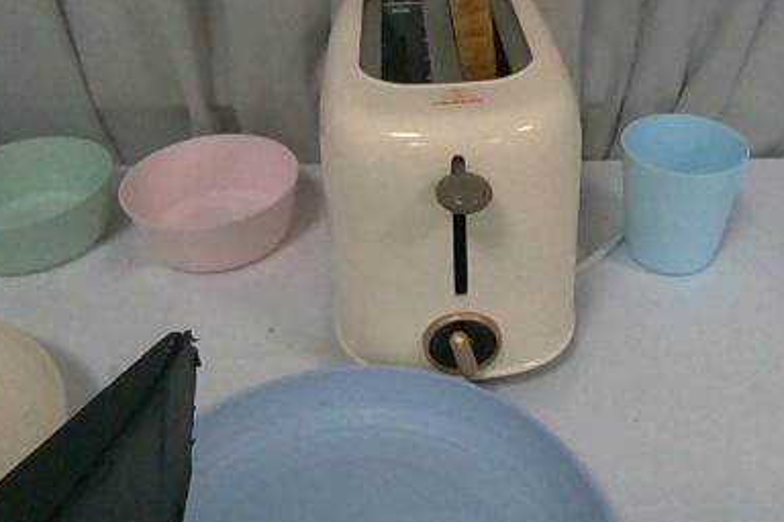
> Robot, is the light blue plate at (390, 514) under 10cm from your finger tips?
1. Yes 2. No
2. No
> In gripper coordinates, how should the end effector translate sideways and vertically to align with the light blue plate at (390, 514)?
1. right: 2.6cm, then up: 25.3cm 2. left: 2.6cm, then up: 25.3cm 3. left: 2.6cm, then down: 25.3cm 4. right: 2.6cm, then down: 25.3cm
3. left: 2.6cm, then down: 25.3cm
